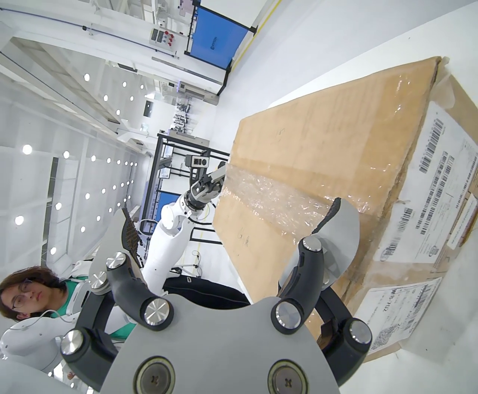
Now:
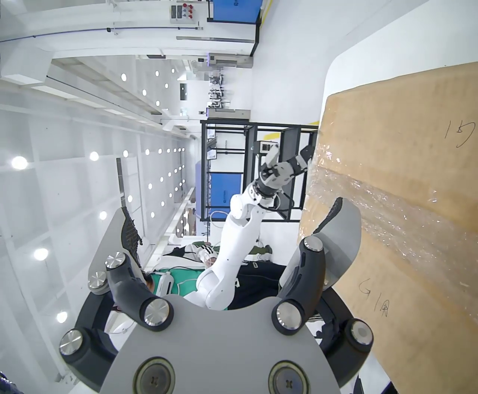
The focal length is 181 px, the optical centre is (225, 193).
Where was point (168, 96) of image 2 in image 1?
[131, 108]
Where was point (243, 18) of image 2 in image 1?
[216, 61]
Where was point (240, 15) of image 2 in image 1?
[214, 58]
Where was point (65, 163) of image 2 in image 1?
out of view
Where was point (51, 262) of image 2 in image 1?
out of view
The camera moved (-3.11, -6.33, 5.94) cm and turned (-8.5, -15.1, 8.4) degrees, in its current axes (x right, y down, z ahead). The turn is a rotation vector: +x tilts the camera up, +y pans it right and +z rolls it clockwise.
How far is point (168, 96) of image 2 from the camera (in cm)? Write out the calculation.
Match in image 1: (131, 108)
Lens distortion: small
Without the rotation = (131, 108) rotated by (8.5, 15.1, -8.4) degrees = (168, 95)
Disparity in y = 95 - 96 = -1 px, too small to triangulate
Estimated depth ≈ 538.1 cm
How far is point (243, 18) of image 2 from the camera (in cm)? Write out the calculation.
Match in image 1: (216, 61)
Lens distortion: too large to triangulate
Estimated depth ≈ 348.3 cm
